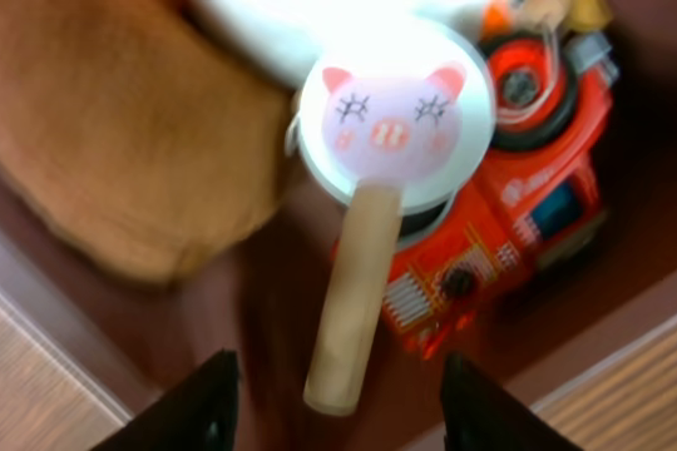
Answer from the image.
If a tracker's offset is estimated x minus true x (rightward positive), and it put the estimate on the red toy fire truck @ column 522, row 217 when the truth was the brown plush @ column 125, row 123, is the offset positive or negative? positive
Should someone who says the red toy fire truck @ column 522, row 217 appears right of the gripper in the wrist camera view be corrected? no
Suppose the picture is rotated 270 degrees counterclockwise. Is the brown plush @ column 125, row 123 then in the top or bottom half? top
